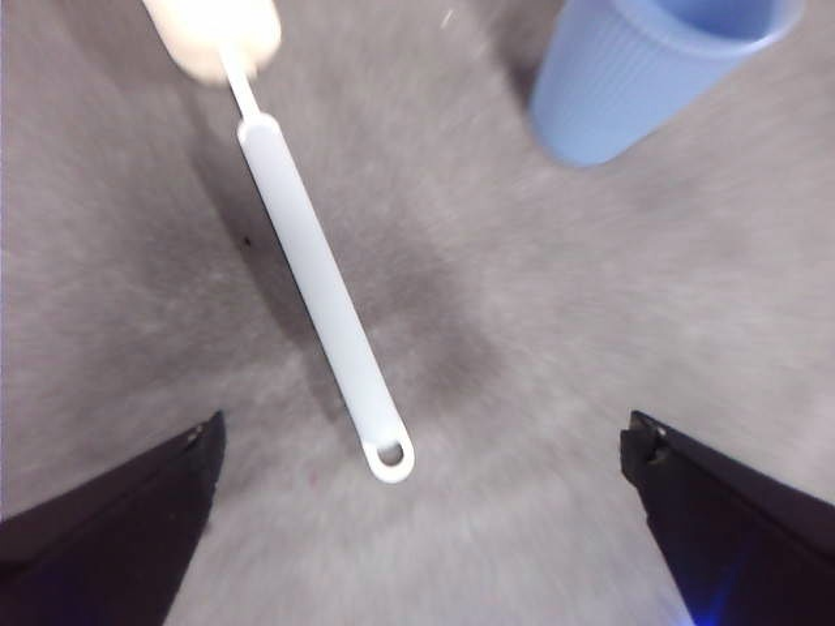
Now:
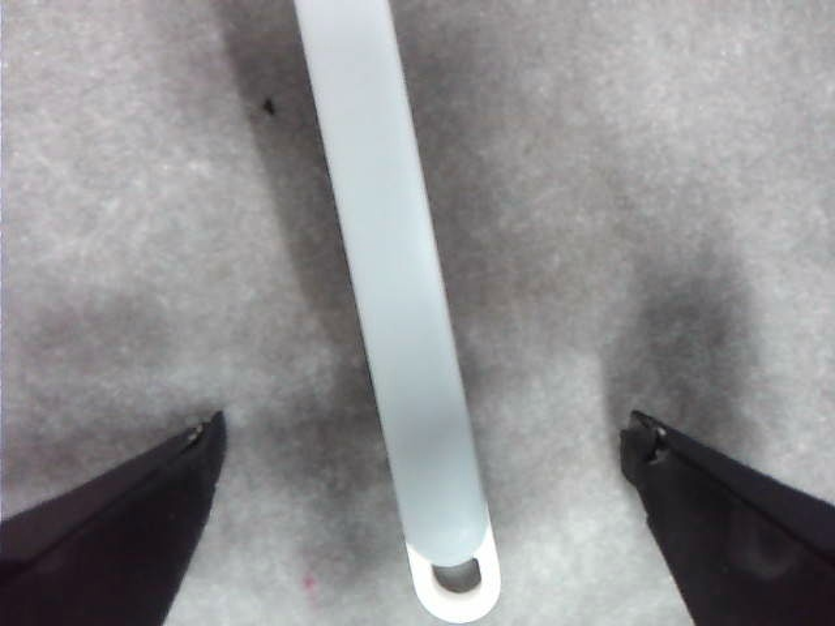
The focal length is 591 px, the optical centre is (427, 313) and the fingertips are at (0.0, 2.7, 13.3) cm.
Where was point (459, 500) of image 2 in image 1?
[384, 410]
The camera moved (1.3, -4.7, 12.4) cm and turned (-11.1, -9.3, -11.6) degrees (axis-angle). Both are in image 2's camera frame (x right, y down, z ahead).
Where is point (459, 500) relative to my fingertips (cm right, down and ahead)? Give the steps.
In image 1: (384, 410)
Lens distortion: small
Corrected for the turn = (384, 410) rotated by (11.1, 9.3, 11.6) degrees = (473, 294)
Disparity in y = 294 - 500 = -206 px
Pixels from centre = 294 - 313 = -19 px
Depth = (focal length * move down - pixels from centre * move ahead) / disparity = (591 * (-4.7) - (-19) * 12.4) / (-206) = (-2777.7 - (-235.6)) / (-206) = -2542.1 / (-206) = 12.3 cm
Right of the camera = (x - centre x) * depth / focal length = (459 - 427) * 12.3 / 591 = 0.7 cm
Down from the camera = (y - centre y) * depth / focal length = (500 - 313) * 12.3 / 591 = 3.9 cm
From the fingertips = (right, down, depth) - fingertips = (0.7, 3.9, 12.3) - (0.0, 2.7, 13.3) = (0.7, 1.2, -1.0) cm
Between the fingers? yes
